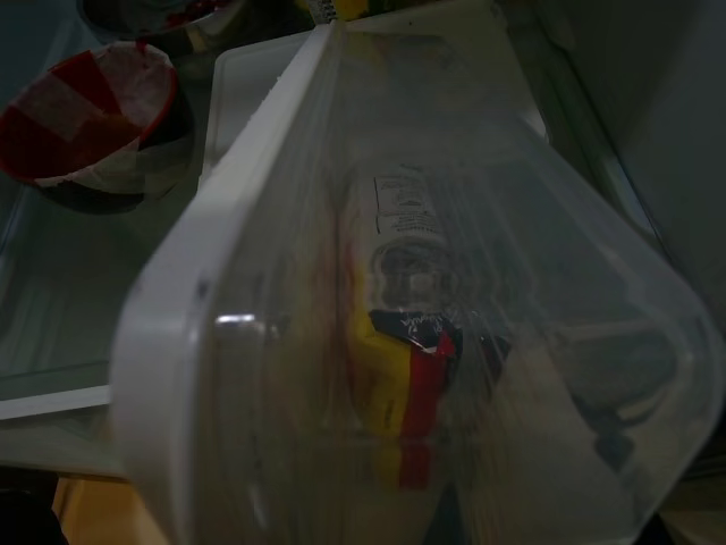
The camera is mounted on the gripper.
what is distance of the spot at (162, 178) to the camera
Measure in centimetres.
approximately 32.1 centimetres
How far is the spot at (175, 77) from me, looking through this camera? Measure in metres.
approximately 0.302 metres
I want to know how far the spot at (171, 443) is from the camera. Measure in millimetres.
approximately 35 millimetres
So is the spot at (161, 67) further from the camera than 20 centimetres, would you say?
yes
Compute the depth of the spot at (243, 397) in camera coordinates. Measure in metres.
approximately 0.042 metres
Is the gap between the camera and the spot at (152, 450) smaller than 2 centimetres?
no
